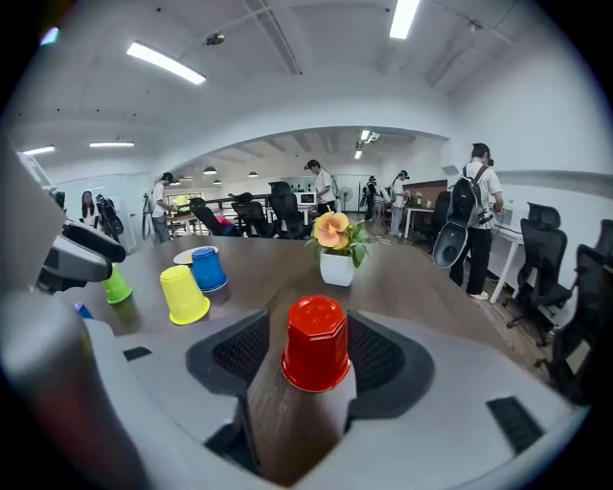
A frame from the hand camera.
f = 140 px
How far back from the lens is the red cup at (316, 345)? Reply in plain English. Estimated at 9 cm.
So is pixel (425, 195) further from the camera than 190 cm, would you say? yep
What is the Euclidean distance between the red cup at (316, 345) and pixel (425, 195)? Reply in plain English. My estimate is 405 cm.
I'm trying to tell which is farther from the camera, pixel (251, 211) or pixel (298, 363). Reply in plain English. Pixel (251, 211), it's more distant.
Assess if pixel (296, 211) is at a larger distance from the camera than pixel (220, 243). yep
